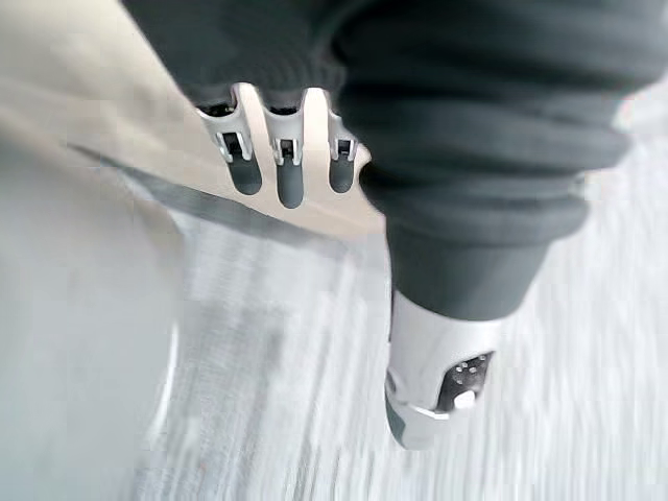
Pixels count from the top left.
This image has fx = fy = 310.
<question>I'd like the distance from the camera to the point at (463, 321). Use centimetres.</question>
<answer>Roughly 7.7 centimetres</answer>
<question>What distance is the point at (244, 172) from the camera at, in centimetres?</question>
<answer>Roughly 17.1 centimetres</answer>
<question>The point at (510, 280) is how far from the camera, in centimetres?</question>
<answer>Roughly 6.9 centimetres</answer>
